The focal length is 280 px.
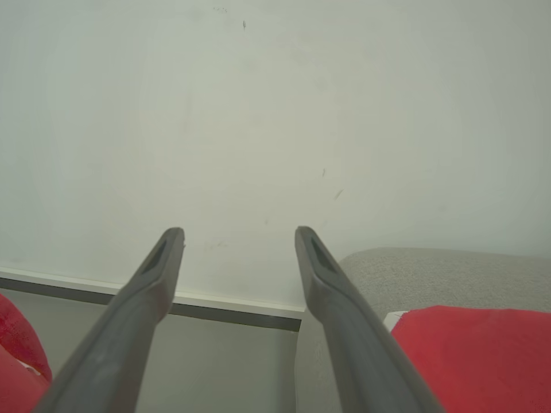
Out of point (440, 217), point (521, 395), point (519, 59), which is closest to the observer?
point (521, 395)

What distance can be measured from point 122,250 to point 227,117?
14.06 inches

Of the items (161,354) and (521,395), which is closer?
(521,395)

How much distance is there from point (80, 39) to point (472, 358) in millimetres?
601

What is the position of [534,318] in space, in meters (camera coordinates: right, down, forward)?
(0.163, 0.070, 0.182)

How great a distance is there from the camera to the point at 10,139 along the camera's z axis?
1.590 ft

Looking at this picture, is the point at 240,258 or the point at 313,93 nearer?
the point at 313,93

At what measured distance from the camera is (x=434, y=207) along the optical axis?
505 millimetres

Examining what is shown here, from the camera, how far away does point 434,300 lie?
0.281 meters

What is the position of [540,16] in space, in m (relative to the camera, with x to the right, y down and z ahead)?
(0.341, -0.245, 0.390)

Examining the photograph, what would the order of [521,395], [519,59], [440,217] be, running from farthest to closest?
1. [440,217]
2. [519,59]
3. [521,395]

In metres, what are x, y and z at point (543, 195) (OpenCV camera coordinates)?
(0.435, -0.017, 0.488)

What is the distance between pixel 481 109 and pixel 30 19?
689 millimetres

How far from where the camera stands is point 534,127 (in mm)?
446

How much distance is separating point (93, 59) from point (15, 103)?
0.178 metres

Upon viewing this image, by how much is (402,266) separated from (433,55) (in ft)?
0.965

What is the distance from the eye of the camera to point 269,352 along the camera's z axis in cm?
58.1

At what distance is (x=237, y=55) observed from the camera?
0.426 meters

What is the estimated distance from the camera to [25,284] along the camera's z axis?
2.030 ft

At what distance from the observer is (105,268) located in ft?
1.936

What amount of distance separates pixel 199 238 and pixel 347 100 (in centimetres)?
35.3

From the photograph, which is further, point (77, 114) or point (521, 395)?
point (77, 114)

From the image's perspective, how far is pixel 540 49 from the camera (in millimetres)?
405
